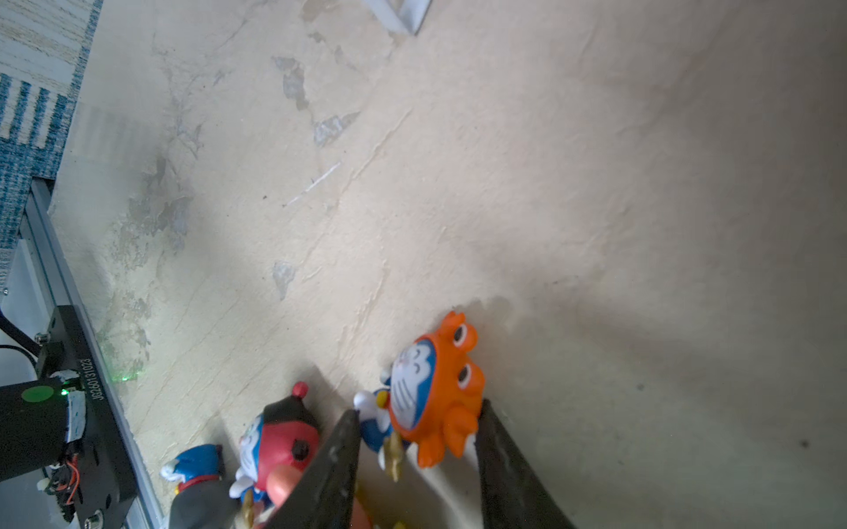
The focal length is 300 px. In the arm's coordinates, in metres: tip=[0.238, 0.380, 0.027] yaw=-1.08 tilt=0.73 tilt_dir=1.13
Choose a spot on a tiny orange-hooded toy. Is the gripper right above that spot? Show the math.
Tiny orange-hooded toy: at (436, 389)
Where the gripper would land: (415, 430)
Error right in the image ≈ 0.013 m
Error up in the image ≈ 0.017 m
Image right, in the arm's axes = (cos(yaw), sin(yaw)) = (cos(-1.08), sin(-1.08)) = (0.471, -0.882)
Image up, in the arm's axes = (-sin(yaw), cos(yaw)) = (0.882, 0.471)
Move = error right × image right + error up × image up = 0.013 × (0.471, -0.882) + 0.017 × (0.882, 0.471) = (0.021, -0.003) m
Goal = tip + move = (0.238, 0.380) + (0.021, -0.003) = (0.259, 0.377) m
Distance to move = √(0.021² + (-0.003)²) = 0.021 m
Lined up (within 0.02 m)? 0.021 ≥ 0.02, so no
